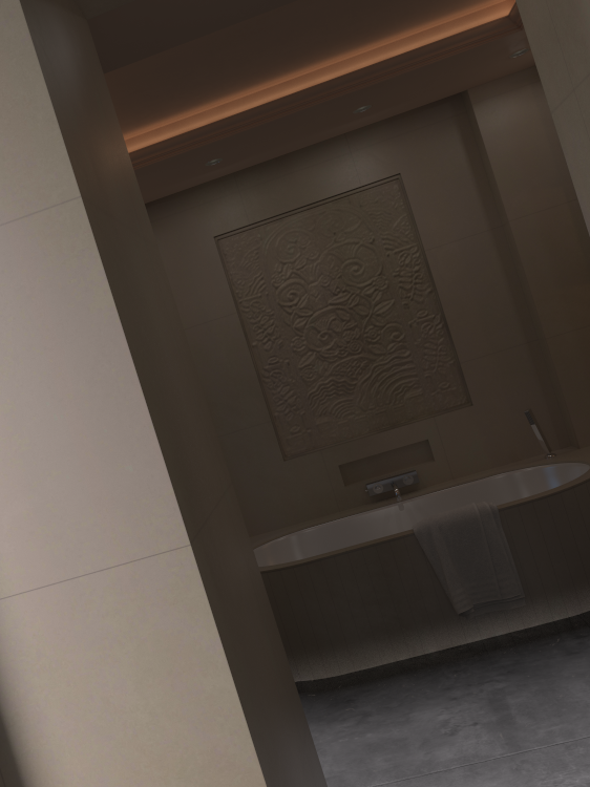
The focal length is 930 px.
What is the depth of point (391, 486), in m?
4.981
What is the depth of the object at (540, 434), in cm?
486.0
